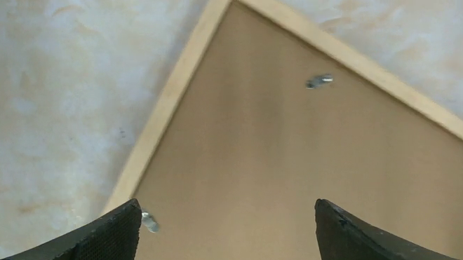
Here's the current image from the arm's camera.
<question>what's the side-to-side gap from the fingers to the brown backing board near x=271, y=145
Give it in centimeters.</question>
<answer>Right by 3.8 cm</answer>
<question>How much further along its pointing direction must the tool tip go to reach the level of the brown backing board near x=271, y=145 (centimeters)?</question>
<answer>About 10.4 cm</answer>
